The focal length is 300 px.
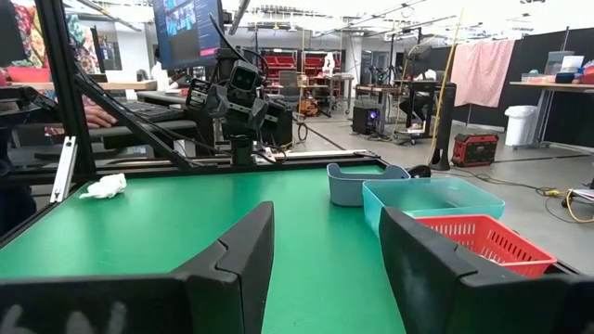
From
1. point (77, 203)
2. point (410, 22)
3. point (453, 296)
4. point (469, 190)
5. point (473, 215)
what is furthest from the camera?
point (410, 22)

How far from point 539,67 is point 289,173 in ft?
15.95

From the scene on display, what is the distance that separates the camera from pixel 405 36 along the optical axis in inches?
198.86

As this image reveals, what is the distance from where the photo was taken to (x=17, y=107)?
2.537 feet

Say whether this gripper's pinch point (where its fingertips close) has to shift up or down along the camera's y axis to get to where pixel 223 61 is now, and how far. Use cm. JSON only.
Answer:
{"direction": "up", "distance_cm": 23.6}

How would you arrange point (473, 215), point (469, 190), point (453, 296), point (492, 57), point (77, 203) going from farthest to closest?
point (492, 57) > point (77, 203) > point (469, 190) > point (473, 215) > point (453, 296)

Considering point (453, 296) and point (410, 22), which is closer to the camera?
point (453, 296)

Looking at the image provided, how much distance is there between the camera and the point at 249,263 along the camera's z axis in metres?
0.07

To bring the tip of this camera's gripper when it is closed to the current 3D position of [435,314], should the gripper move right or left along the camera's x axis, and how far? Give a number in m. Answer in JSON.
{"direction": "right", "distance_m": 0.020}

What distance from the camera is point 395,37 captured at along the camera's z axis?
5.01 m

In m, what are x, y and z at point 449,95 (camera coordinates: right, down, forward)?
(1.708, -0.829, 3.411)

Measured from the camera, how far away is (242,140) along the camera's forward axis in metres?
0.79

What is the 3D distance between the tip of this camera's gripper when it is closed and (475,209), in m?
0.41

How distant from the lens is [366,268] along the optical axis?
0.43 metres

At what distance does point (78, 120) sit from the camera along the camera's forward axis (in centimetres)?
68.0

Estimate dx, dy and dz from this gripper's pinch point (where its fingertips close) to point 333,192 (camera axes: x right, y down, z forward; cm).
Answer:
(6.0, 3.2, 51.1)

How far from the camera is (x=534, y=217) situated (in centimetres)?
224.6

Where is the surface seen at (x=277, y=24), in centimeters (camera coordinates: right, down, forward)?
(-35.8, -231.2, 484.7)

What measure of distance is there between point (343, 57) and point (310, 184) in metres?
4.87

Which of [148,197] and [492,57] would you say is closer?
[148,197]

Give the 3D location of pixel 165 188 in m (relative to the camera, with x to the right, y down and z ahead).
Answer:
(-0.314, 0.049, 0.708)

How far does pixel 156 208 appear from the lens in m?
0.61

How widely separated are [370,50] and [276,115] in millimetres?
4999

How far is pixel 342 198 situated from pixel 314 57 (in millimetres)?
4864

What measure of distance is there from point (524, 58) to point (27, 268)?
17.883 ft

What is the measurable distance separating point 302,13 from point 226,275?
538.1cm

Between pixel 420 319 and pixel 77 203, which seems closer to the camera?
pixel 420 319
